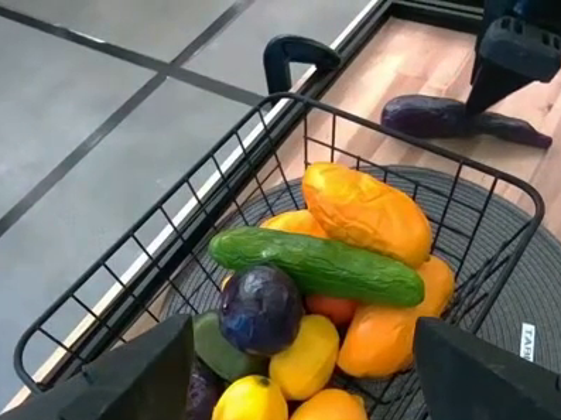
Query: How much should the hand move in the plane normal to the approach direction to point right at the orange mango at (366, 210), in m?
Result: Right by 0.055m and down by 0.022m.
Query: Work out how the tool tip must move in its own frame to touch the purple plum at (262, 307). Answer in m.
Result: Left by 0.017m, down by 0.079m and forward by 0.177m.
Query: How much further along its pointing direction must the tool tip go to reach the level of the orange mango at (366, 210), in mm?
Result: 217mm.
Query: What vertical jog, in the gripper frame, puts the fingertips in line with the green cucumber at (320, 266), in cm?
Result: Down by 6.3cm.
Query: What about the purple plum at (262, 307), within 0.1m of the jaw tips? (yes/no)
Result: No.
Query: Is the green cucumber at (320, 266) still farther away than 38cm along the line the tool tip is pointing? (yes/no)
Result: No.
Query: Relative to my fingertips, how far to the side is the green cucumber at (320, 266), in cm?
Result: Right by 2.4cm.
